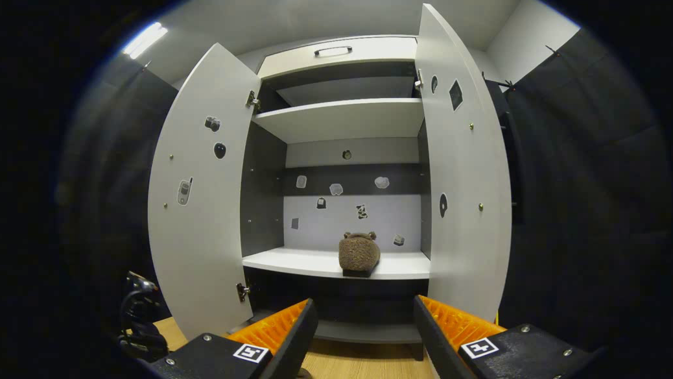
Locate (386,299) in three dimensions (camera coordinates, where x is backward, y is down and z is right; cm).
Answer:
(-59.1, 41.9, 15.8)

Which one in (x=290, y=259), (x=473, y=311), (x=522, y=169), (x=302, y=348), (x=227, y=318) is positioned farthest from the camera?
(x=522, y=169)

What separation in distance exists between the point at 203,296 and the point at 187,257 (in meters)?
0.107

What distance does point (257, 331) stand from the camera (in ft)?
0.290

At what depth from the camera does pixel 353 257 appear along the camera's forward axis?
372mm

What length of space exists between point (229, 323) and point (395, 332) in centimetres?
42.4

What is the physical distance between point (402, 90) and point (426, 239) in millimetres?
579

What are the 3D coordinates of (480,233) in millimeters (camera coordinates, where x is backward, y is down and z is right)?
(-170, 50, 146)

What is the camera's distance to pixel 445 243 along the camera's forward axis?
0.286m

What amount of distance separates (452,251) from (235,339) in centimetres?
28.5

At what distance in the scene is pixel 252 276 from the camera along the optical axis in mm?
520

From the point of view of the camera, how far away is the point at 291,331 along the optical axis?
0.094m

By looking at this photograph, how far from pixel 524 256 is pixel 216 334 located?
1154 mm

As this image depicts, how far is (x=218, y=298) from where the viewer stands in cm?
36.5

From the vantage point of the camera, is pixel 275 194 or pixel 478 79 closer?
pixel 478 79

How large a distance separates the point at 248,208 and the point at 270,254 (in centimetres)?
17.1

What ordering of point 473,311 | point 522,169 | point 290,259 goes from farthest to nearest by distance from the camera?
point 522,169
point 290,259
point 473,311

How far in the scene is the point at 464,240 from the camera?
21.1 cm

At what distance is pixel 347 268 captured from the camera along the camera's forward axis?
0.377 m

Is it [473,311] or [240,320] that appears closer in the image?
[473,311]

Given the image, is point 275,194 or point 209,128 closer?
point 209,128

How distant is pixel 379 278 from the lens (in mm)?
399

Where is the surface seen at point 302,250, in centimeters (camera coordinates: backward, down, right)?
(-69.5, 23.9, -12.4)
